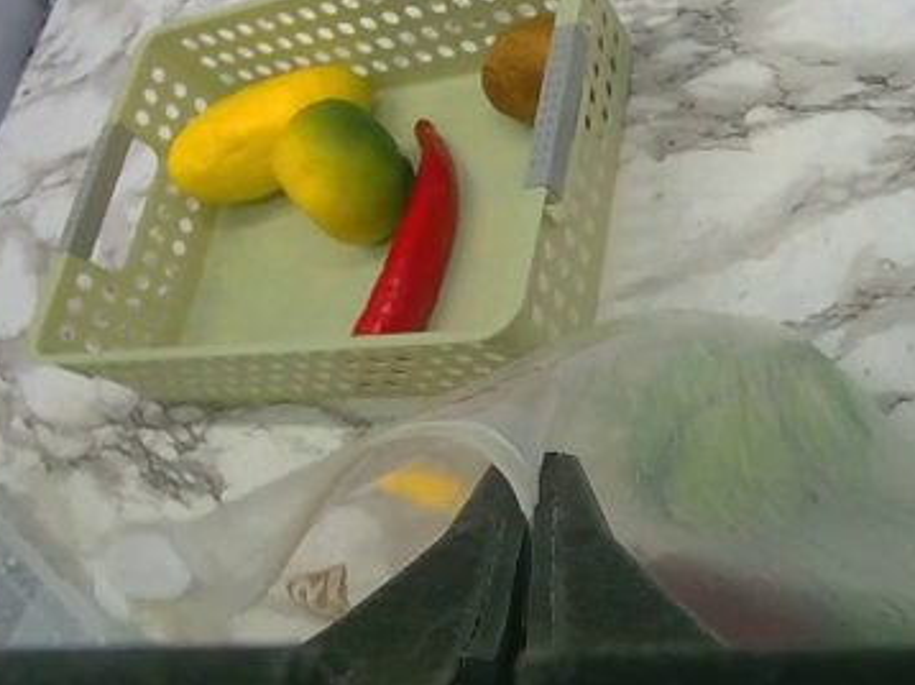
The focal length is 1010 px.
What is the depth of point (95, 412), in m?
0.590
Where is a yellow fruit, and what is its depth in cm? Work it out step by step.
Location: (256, 139)
Edge pixels: (188, 195), (338, 64)
Size in the image = √((338 - 188)² + (195 - 64)²) = 199 px
Actual size ≈ 11.3 cm
Depth = focal length · actual size / size in the image = 1010 · 11.3 / 199 = 57.4 cm
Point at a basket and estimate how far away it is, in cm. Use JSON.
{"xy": [333, 361], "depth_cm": 43.7}
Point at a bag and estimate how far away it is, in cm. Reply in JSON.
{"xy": [857, 504], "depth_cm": 36.1}
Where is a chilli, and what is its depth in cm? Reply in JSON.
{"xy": [415, 226], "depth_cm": 49.1}
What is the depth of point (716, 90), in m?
0.483
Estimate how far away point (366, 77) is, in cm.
57.2
